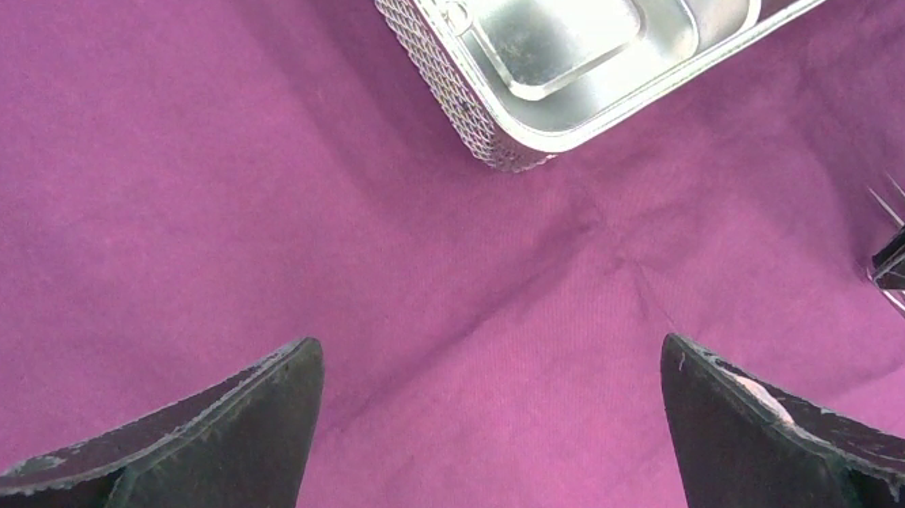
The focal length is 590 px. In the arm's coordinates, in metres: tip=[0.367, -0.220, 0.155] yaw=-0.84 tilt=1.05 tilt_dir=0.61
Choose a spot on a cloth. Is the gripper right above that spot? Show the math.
Cloth: pixel (205, 193)
Going straight down, the gripper lands at: (434, 360)
Error right in the picture ≈ -0.106 m
Error up in the picture ≈ 0.075 m
Picture right, in the arm's axes = (cos(yaw), sin(yaw)) = (cos(-0.84), sin(-0.84)) = (0.667, -0.745)
Picture up, in the arm's axes = (-sin(yaw), cos(yaw)) = (0.745, 0.667)
Move = error right * picture right + error up * picture up = -0.106 * (0.667, -0.745) + 0.075 * (0.745, 0.667) = (-0.015, 0.129) m
New position = tip + move = (0.367, -0.220) + (-0.015, 0.129) = (0.352, -0.091) m
Length of the move = sqrt((-0.015)^2 + 0.129^2) = 0.130 m
Lined up (within 0.02 m)? 0.130 >= 0.02, so no
